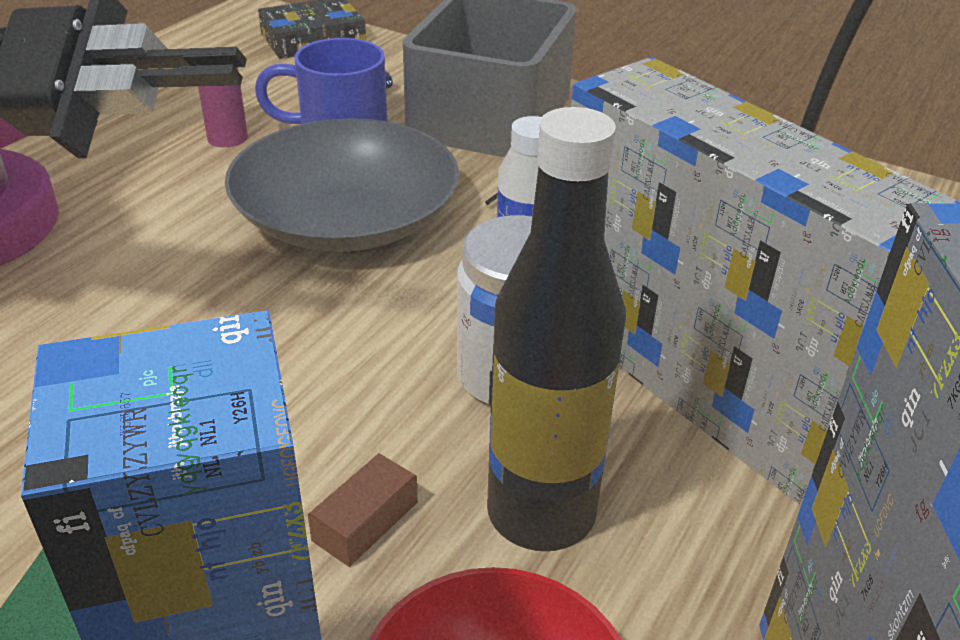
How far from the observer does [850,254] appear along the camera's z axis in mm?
441

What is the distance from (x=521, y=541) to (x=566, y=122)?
0.228 m

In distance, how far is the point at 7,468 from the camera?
1.773 feet

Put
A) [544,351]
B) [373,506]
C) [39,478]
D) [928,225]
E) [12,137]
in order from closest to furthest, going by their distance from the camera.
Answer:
1. [39,478]
2. [928,225]
3. [544,351]
4. [373,506]
5. [12,137]

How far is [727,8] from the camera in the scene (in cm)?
291.2

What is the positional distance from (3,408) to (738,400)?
16.99 inches

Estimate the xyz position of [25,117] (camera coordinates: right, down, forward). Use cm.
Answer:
(-22.3, -10.0, 47.4)

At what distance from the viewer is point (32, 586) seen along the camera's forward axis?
438mm

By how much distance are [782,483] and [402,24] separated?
96.38 inches

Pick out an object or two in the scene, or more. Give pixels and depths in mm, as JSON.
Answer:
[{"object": "bowl", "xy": [342, 183], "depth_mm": 778}, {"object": "bin", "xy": [481, 85], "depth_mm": 791}]

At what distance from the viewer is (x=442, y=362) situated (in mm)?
618

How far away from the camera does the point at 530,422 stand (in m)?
0.448

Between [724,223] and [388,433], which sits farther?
[388,433]

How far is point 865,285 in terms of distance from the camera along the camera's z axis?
44.1 cm

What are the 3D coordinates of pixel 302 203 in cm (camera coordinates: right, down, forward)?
(-13.9, -9.1, 75.4)

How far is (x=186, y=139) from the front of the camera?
83.8 centimetres

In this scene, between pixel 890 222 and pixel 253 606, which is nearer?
pixel 253 606

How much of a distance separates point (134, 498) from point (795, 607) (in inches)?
11.37
